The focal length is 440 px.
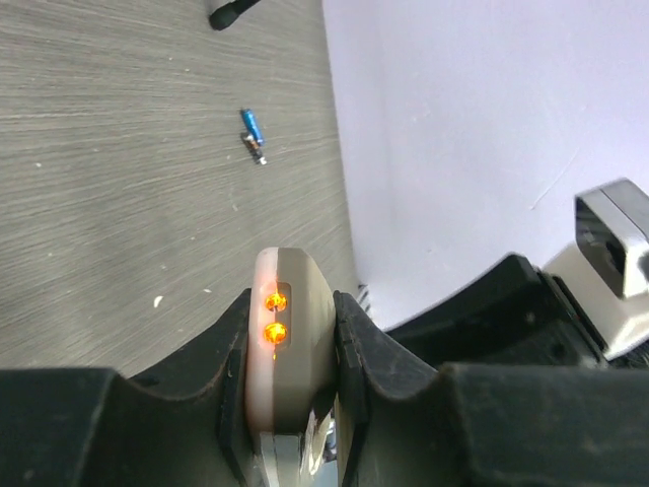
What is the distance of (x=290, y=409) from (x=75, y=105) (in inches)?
10.55

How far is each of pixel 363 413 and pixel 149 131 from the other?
0.325 metres

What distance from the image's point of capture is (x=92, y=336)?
0.277m

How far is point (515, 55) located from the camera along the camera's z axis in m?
0.691

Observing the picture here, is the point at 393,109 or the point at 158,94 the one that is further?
the point at 393,109

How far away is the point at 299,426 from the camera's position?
0.094m

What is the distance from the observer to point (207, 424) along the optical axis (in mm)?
61

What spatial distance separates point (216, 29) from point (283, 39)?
16.9 cm

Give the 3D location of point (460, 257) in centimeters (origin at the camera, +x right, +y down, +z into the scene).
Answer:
(24.4, 2.5, 80.1)

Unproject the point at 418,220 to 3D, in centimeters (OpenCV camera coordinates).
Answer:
(16.9, -4.1, 80.4)

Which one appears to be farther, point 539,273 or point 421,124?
point 421,124

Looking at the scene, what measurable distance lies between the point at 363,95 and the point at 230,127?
0.387 metres

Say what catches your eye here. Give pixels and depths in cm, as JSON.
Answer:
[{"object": "blue battery", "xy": [255, 132], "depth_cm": 47.9}, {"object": "remote", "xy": [306, 340], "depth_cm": 9.9}]

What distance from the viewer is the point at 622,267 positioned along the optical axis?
19.6 centimetres

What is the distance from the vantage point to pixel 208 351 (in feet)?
0.294

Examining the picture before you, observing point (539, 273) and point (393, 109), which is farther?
point (393, 109)

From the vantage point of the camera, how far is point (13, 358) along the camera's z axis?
0.750 ft

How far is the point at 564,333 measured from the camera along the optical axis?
0.693ft
